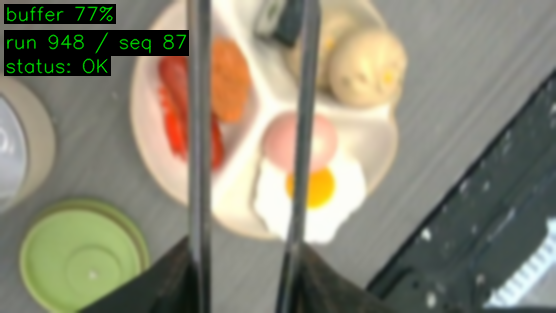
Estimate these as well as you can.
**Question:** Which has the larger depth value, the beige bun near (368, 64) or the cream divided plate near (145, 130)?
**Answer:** the cream divided plate

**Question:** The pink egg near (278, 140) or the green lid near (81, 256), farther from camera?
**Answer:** the green lid

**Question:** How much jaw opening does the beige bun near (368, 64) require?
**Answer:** 0.054m

